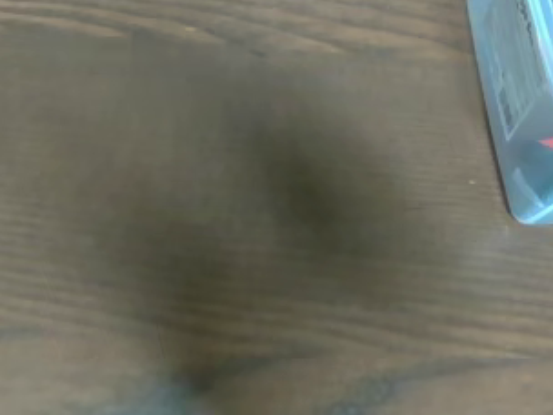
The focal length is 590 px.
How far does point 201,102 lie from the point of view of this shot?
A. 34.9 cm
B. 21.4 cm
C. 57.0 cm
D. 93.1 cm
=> A.
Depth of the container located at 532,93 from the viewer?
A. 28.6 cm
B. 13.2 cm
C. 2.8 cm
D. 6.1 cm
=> A.
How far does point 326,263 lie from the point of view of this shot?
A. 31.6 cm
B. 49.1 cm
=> A.
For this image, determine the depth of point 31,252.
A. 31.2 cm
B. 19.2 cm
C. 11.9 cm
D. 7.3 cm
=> A.
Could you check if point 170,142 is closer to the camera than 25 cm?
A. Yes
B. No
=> B.
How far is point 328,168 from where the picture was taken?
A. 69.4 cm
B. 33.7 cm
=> B.
